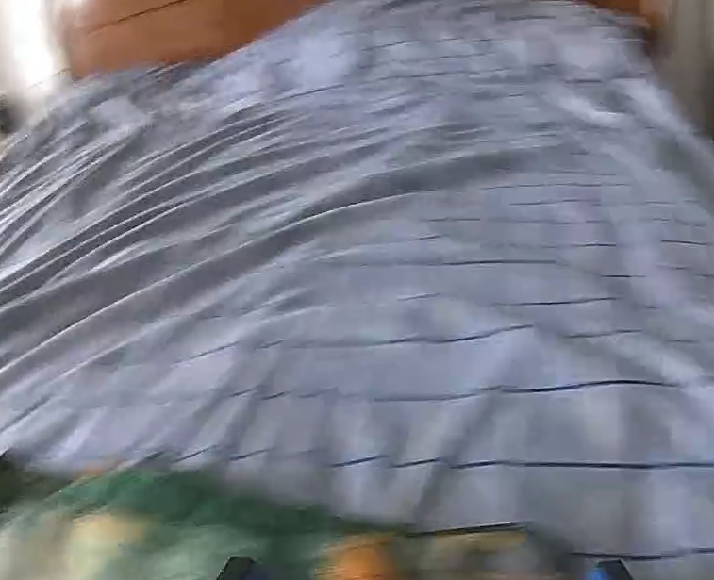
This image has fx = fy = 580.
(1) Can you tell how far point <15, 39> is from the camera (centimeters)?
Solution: 180.6cm.
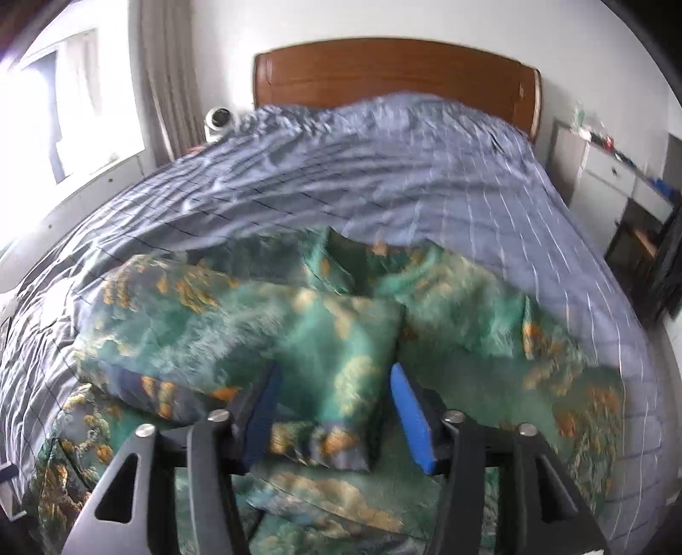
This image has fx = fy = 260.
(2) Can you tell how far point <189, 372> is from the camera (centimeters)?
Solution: 18.2cm.
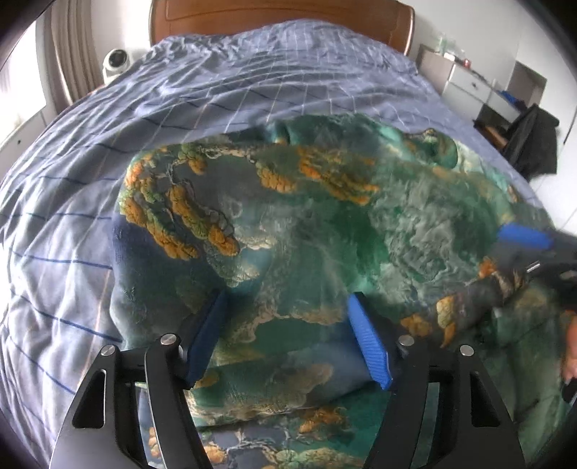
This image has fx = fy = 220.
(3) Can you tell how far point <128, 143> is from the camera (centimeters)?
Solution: 20.0cm.
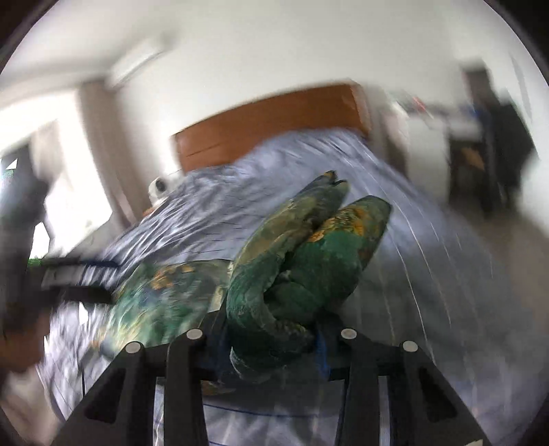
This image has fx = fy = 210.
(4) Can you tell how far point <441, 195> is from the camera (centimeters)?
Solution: 127.1cm.
